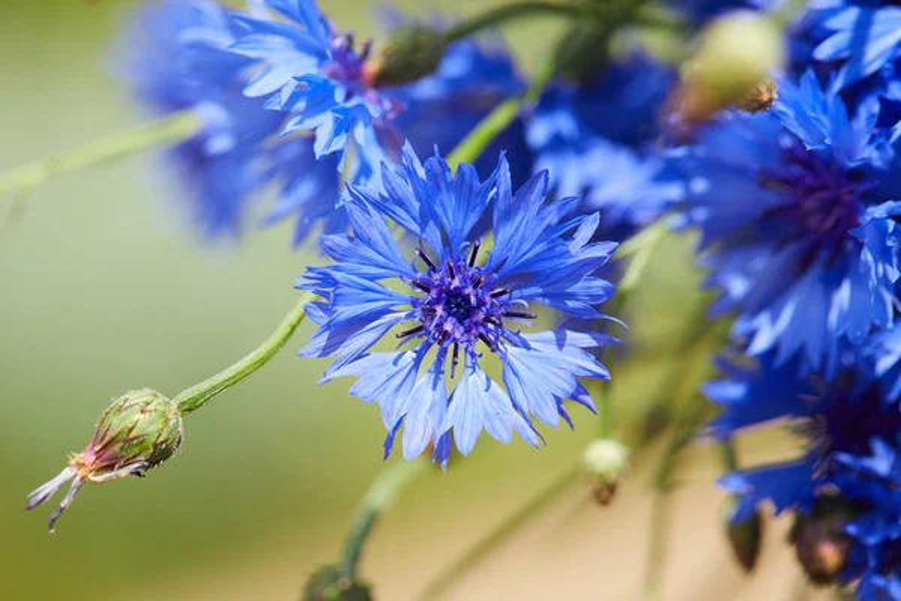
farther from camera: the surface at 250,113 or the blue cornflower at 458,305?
the surface at 250,113

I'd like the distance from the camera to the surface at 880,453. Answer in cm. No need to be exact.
approximately 22 cm

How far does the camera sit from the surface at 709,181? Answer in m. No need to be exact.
approximately 0.23 m

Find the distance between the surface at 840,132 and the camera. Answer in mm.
approximately 204 mm

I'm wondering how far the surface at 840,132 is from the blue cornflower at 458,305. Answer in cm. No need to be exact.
approximately 5 cm

